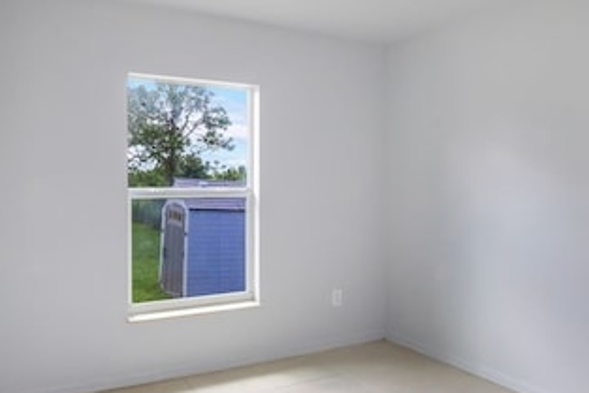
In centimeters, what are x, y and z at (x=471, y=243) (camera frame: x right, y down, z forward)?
(119, 31, 351)

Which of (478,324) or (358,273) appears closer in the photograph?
(478,324)

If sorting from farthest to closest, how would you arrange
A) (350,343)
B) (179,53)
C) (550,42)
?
(350,343)
(179,53)
(550,42)

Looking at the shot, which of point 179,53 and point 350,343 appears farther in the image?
point 350,343

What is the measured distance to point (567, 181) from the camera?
9.41 feet

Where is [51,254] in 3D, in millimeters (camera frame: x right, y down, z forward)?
(-1411, 338, 3200)

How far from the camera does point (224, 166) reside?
381cm

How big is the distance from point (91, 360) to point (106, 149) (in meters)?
1.28

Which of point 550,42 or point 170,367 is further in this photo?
point 170,367

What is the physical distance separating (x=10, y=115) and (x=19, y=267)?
0.86 metres

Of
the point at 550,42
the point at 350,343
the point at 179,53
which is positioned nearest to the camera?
the point at 550,42

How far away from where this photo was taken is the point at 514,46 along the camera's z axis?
3.16 metres

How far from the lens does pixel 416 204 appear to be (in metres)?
3.98

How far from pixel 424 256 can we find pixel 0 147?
9.31 feet

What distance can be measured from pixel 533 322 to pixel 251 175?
2096mm

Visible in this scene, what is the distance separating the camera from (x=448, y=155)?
368 cm

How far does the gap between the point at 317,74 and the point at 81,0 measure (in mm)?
1655

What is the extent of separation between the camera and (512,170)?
10.5 feet

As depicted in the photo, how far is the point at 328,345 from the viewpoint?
4080mm

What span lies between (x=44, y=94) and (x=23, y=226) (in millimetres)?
766

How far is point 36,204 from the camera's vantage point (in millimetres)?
3152

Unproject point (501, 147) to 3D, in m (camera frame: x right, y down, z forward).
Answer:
(1.30, -0.31, 3.27)

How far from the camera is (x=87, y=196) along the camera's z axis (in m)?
3.28
